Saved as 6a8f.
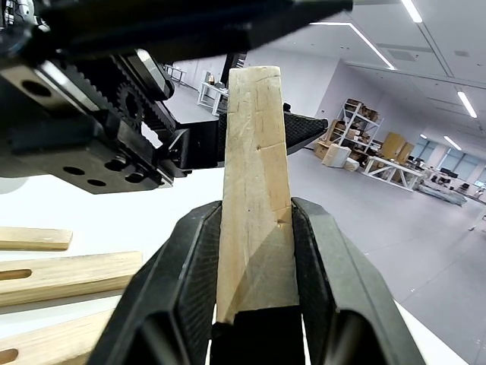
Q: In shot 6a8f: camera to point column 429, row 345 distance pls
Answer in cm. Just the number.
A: 32.6
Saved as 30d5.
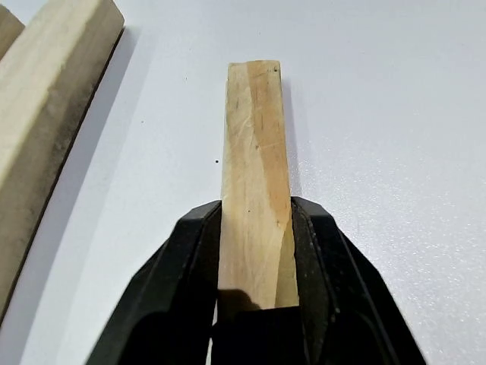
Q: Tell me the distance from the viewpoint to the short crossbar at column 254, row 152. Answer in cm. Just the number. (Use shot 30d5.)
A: 11.1
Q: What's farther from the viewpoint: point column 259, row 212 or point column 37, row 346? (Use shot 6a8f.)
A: point column 37, row 346
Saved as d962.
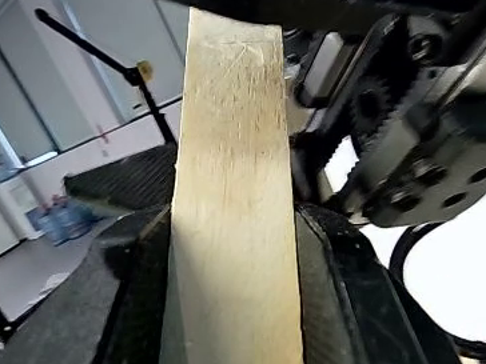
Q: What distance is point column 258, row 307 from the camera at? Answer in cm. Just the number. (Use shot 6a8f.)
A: 7.9
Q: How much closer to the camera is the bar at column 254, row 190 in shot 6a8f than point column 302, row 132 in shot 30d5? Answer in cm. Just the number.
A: 3.2
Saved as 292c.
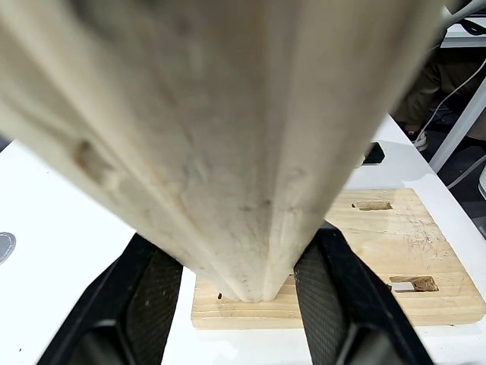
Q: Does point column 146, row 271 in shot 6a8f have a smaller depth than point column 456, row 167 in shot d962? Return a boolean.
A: True
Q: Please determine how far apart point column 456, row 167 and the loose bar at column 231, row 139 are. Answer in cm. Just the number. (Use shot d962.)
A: 6.0
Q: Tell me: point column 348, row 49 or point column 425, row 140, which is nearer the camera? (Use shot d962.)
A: point column 425, row 140
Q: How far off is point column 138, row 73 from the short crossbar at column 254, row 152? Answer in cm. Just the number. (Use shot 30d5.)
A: 11.7
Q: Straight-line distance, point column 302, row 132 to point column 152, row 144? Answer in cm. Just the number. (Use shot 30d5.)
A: 8.9
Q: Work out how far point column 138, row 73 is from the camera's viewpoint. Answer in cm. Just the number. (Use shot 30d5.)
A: 16.3
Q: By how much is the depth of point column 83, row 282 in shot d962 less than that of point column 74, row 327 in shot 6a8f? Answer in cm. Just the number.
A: 11.7
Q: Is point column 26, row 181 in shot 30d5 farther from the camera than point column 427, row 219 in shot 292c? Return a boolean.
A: False
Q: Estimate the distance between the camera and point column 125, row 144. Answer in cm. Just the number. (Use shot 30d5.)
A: 13.9
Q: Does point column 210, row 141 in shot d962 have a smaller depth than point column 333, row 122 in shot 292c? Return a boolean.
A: False
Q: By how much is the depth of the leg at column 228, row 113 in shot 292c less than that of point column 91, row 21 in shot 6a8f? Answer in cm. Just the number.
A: 3.4
